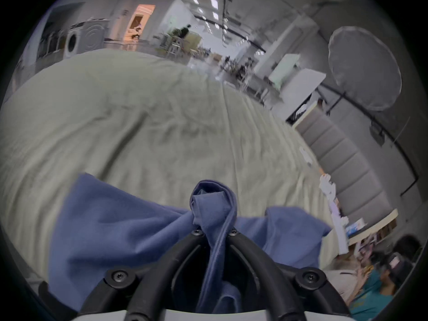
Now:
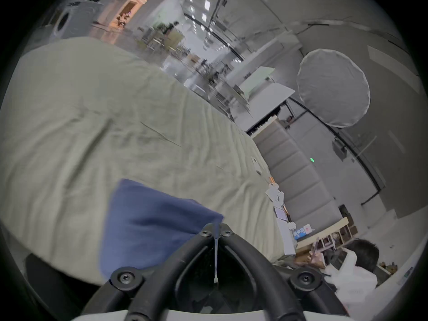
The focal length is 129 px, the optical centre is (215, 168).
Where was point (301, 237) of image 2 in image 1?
[354, 233]
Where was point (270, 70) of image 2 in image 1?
[296, 57]
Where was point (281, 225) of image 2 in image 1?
[335, 220]
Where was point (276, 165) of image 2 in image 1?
[323, 155]
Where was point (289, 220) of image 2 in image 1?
[342, 214]
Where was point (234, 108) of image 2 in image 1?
[268, 99]
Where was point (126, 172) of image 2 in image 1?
[171, 173]
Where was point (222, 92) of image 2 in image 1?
[253, 86]
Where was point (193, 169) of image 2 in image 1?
[251, 164]
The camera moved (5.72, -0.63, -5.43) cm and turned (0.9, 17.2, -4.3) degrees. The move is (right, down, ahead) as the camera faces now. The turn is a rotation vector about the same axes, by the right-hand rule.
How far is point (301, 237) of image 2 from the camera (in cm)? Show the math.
In image 1: (354, 233)
Lens distortion: too large to triangulate
Depth ≈ 65.2 cm
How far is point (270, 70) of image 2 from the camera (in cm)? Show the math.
In image 1: (296, 57)
Lens distortion: too large to triangulate
Depth ≈ 306.5 cm
